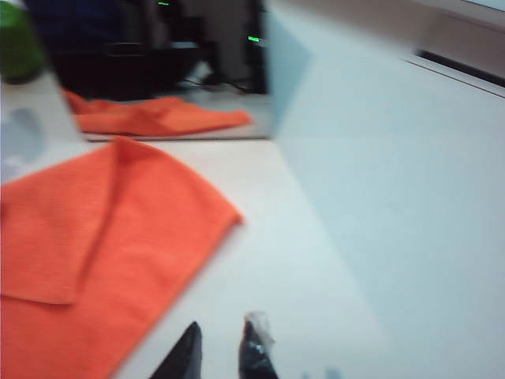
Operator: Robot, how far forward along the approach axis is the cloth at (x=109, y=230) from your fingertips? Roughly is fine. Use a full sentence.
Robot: For the fingertips to be even with the cloth at (x=109, y=230), the arm must advance 19 cm.
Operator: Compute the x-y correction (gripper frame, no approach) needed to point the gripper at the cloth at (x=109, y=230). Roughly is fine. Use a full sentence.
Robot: Aligning the claw with the cloth at (x=109, y=230) in gripper coordinates takes 13 cm left and 12 cm down.
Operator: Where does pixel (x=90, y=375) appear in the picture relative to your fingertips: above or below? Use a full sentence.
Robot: Pixel (x=90, y=375) appears below the fingertips in the picture.
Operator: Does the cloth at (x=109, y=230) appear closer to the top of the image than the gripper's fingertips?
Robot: Yes.
